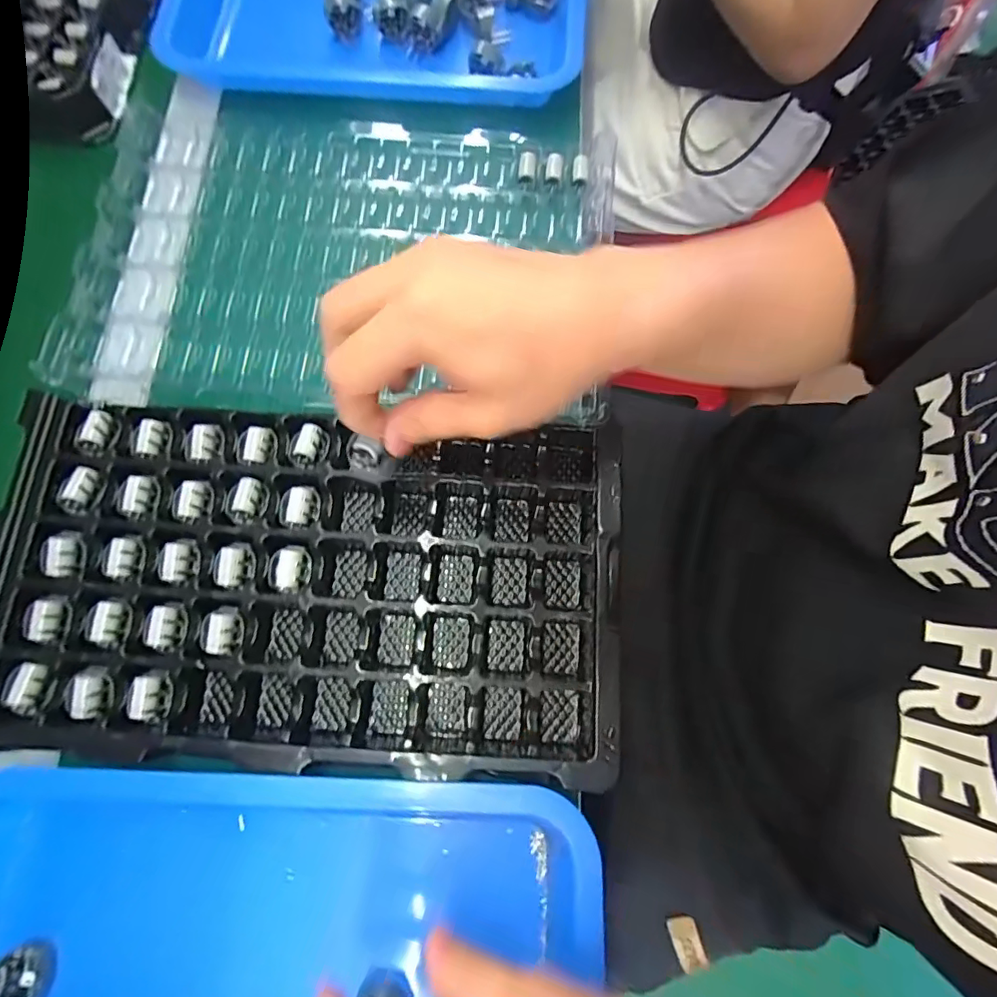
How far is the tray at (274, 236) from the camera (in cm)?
36.1
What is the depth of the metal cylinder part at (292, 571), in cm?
30.6
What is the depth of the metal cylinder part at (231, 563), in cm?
30.1
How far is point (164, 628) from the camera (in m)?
0.283
